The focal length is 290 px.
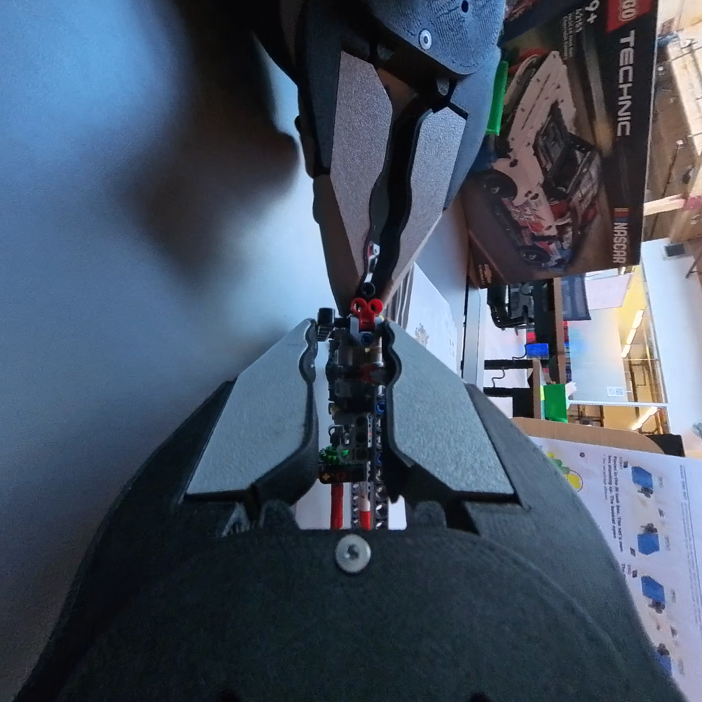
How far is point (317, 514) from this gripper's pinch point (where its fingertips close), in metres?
0.15

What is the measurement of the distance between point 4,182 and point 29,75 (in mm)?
42

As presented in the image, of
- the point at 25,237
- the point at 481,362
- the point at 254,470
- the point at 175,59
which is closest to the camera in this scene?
the point at 254,470

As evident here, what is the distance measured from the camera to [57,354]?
10.9 cm

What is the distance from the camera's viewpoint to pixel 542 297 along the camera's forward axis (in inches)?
70.17

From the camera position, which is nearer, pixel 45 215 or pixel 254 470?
pixel 254 470

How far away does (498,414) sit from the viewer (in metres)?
0.08

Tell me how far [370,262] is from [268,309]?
7.5 cm

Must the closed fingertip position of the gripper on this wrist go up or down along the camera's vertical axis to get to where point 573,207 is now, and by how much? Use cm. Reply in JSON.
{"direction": "up", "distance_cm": 23.4}

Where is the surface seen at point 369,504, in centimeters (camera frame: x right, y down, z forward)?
(0.9, 7.6, 14.6)

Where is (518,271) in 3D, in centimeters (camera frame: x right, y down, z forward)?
(34.4, -16.4, 60.5)

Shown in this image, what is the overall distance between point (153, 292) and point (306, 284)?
0.10 meters

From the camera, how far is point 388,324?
0.13 m

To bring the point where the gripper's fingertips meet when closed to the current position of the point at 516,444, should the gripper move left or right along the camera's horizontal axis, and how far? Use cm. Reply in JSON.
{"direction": "right", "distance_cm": 4.2}

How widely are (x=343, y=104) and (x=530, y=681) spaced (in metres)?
0.16

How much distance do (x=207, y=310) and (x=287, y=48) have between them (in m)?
0.13

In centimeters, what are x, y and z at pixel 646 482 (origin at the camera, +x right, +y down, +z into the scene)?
(40.1, 17.8, 39.9)

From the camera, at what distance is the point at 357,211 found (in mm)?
128

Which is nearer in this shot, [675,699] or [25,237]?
[675,699]

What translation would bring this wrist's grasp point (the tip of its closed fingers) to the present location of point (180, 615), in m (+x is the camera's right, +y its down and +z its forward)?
(-0.024, 0.052, -0.110)

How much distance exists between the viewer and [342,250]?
133 millimetres

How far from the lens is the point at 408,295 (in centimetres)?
32.9

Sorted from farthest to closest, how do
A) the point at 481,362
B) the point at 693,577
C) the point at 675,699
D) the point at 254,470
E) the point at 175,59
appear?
the point at 481,362 → the point at 693,577 → the point at 175,59 → the point at 254,470 → the point at 675,699

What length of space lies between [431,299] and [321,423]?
0.27 metres

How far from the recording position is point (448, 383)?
0.09 m

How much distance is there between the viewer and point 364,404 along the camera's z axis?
0.468 feet

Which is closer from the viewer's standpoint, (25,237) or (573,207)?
(25,237)
